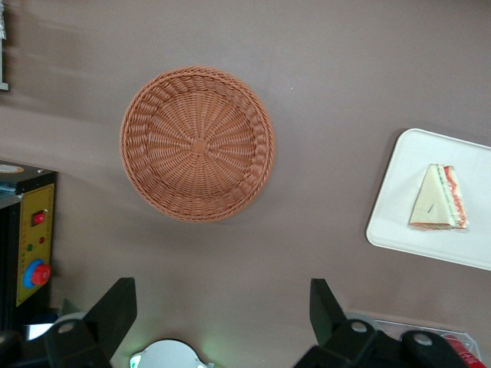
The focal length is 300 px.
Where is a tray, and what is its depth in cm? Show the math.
Position in the image: (420, 149)
Edges: (427, 256), (452, 138)
Size in pixels = √((452 − 427)² + (256 − 138)²) = 121 px
True size ≈ 26.8 cm
Distance = focal length × true size / size in pixels = 300 × 26.8 / 121 = 66.4 cm
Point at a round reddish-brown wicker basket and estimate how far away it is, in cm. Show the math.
Position in the image: (198, 137)
Edges: (197, 66), (197, 221)
Size in pixels = 221 − 66 = 155 px
True size ≈ 29.2 cm
Distance = focal length × true size / size in pixels = 300 × 29.2 / 155 = 56.5 cm
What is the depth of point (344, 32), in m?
0.574
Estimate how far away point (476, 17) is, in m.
0.572
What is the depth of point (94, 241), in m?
0.658
